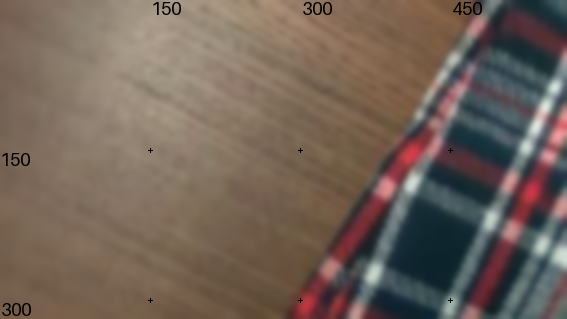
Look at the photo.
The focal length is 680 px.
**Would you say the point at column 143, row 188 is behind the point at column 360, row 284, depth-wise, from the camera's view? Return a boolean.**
True

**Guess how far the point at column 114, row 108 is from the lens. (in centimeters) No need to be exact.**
23 cm.

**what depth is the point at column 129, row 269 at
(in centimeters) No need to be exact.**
23 cm.

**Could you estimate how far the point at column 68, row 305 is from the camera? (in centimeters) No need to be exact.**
23 cm.

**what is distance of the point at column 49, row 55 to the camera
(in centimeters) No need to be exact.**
23 cm.

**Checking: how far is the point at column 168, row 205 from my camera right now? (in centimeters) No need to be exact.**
23 cm.

